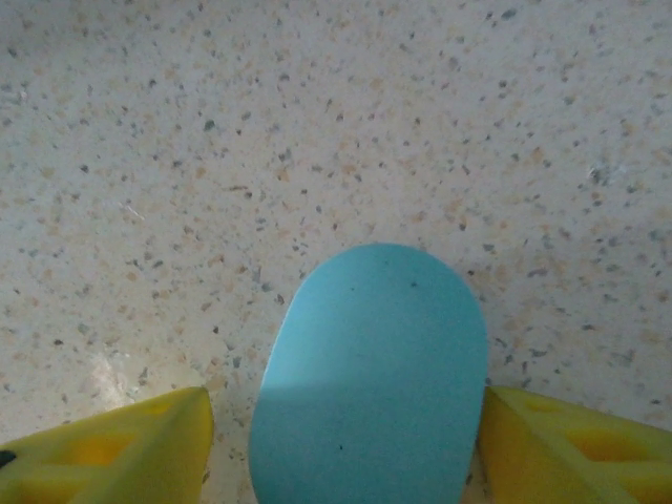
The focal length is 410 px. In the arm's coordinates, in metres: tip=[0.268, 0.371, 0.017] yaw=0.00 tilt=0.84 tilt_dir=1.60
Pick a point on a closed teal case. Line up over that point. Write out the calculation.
Closed teal case: pixel (368, 368)
Spot straight below the gripper: (343, 408)
Gap right in the picture ≈ 0.005 m
Gap up in the picture ≈ 0.007 m
Picture right, in the arm's axes = (cos(yaw), sin(yaw)) = (cos(0.00), sin(0.00)) = (1.000, 0.000)
Picture up, in the arm's axes = (-sin(yaw), cos(yaw)) = (0.000, 1.000)
Move = gap right · picture right + gap up · picture up = 0.005 · (1.000, 0.000) + 0.007 · (0.000, 1.000) = (0.005, 0.007) m
Target = tip + move = (0.268, 0.371) + (0.005, 0.007) = (0.273, 0.378) m
Length of the move = √(0.005² + 0.007²) = 0.009 m
Lined up to begin with (within 0.02 m)? 0.009 < 0.02, so yes
